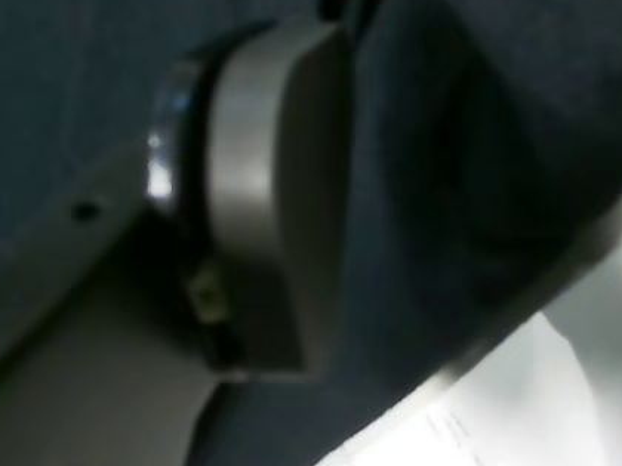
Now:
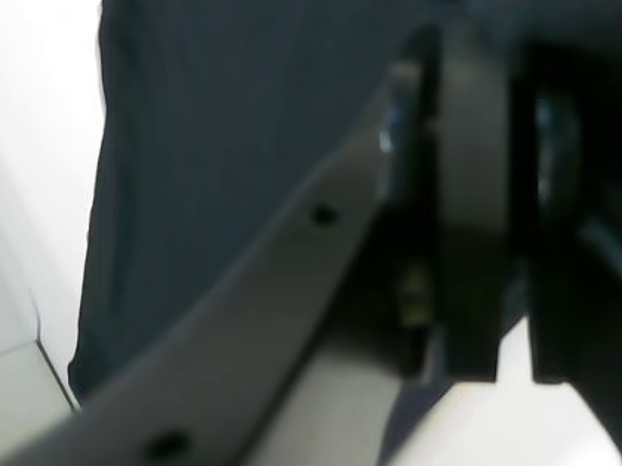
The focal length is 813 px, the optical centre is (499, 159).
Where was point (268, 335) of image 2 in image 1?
on the gripper
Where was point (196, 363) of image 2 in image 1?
on the gripper
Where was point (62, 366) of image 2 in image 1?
out of view
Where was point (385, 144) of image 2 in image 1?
on the gripper
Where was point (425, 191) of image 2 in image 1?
on the gripper
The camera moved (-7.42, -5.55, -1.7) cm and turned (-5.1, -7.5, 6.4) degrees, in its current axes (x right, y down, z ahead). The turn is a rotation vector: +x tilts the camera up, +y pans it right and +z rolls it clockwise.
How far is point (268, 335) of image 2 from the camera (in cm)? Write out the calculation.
Match in image 1: it moves with the camera, so can't triangulate
Depth by eye ~ 6.8 cm
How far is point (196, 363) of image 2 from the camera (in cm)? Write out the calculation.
Match in image 1: it moves with the camera, so can't triangulate
Depth by eye ~ 6.5 cm
